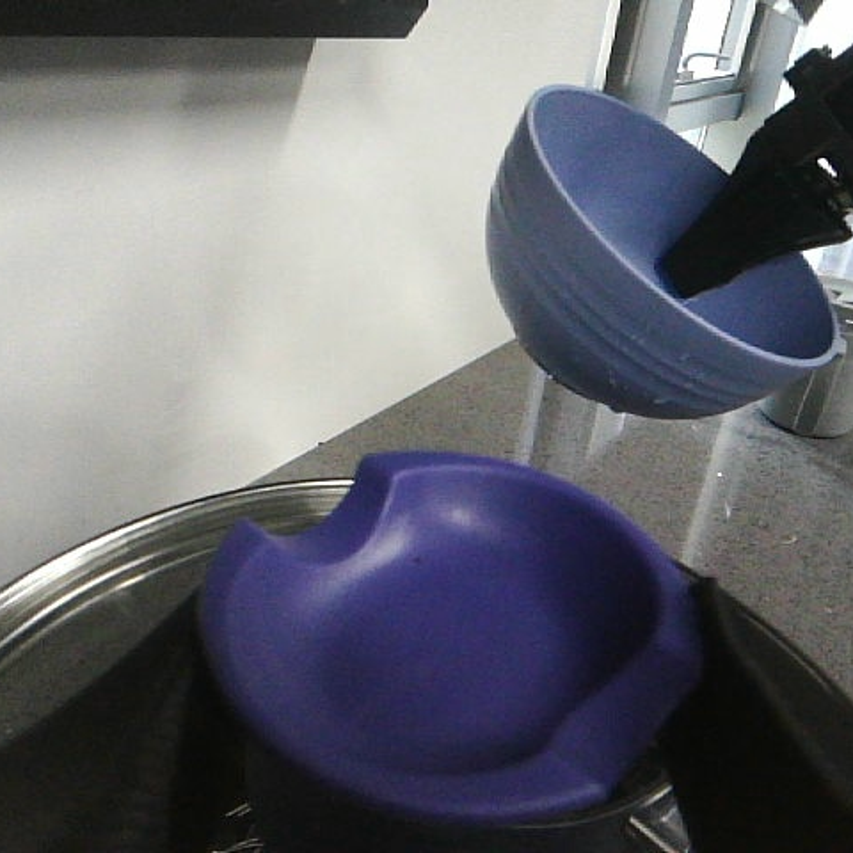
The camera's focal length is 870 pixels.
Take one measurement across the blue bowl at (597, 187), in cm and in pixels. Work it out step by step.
Real size ≈ 12.0 cm
Edge pixels: (512, 138), (752, 400)
Size in pixels = √((752 − 512)² + (400 − 138)²) = 355 px
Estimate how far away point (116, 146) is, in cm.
41.7
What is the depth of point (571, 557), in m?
0.114
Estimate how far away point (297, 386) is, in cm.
60.6
